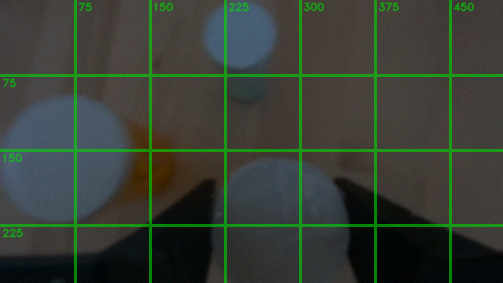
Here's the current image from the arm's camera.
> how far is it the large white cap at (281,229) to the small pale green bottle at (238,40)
6.2 centimetres
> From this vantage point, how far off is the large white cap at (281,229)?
8.3 centimetres
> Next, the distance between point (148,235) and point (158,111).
9.7 centimetres
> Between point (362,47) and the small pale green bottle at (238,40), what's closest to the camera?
the small pale green bottle at (238,40)
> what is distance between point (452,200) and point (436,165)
2.0 centimetres
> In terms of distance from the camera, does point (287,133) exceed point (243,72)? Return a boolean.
true
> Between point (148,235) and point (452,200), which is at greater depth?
point (452,200)
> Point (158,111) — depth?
15.1 centimetres
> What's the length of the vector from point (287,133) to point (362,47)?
6.4 centimetres
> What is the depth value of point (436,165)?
14.9 centimetres
